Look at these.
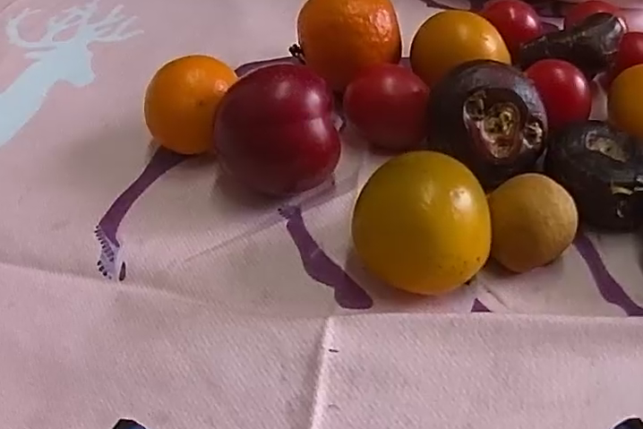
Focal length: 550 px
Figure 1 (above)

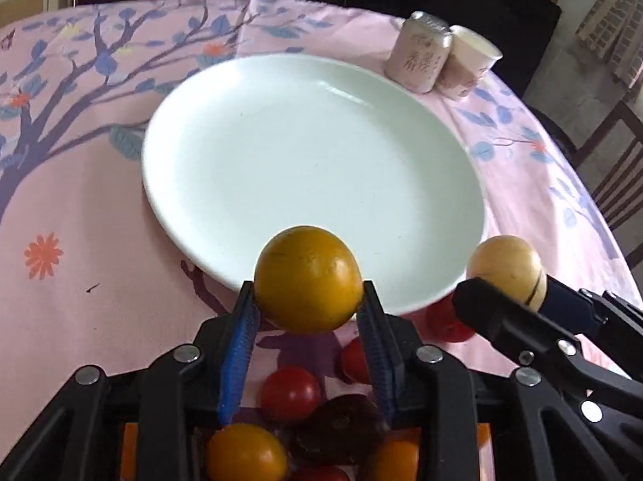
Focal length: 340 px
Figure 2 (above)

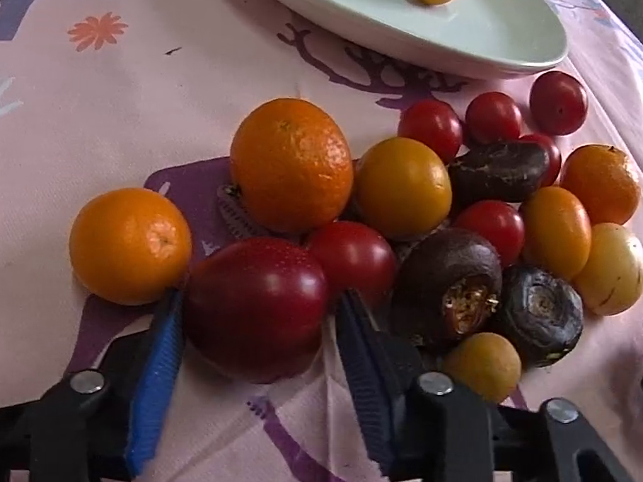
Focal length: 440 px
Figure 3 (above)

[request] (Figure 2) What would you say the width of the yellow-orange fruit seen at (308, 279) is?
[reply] The yellow-orange fruit seen at (308, 279): about 3.5 centimetres.
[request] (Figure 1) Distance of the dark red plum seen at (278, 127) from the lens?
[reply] Roughly 15.4 centimetres.
